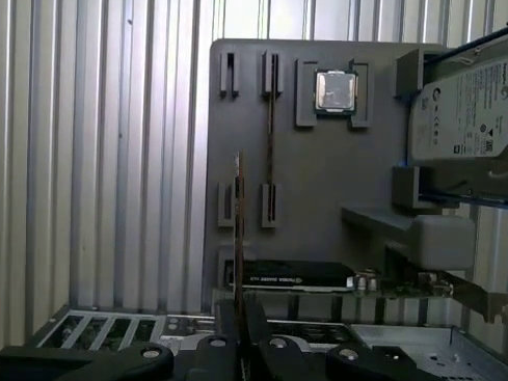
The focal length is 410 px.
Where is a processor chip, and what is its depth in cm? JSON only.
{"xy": [335, 85], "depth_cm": 33.8}
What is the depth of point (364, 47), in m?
0.348
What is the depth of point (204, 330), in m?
0.326
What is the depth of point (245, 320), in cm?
14.1
